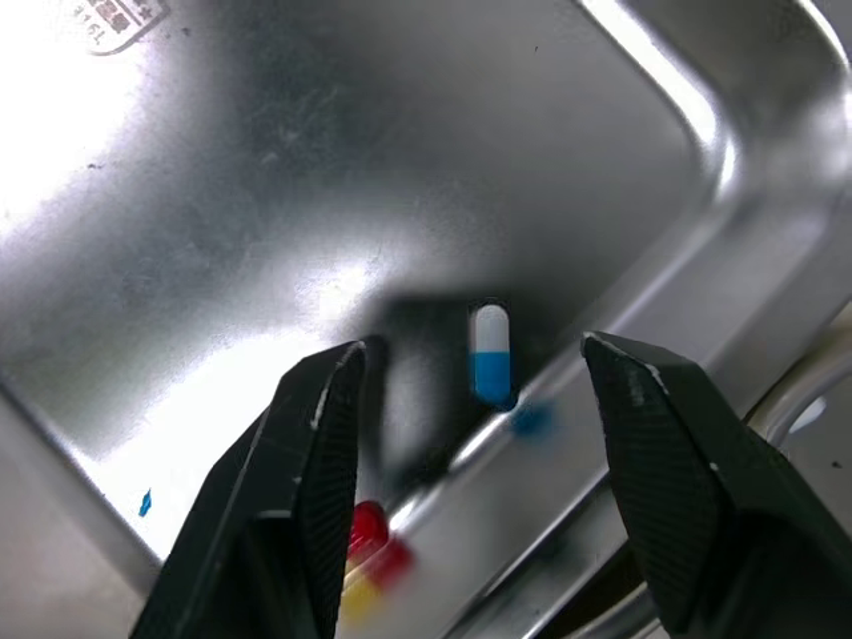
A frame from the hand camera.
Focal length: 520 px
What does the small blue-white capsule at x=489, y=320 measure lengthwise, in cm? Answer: approx. 2.1 cm
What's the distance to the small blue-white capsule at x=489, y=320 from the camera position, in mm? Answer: approx. 112 mm
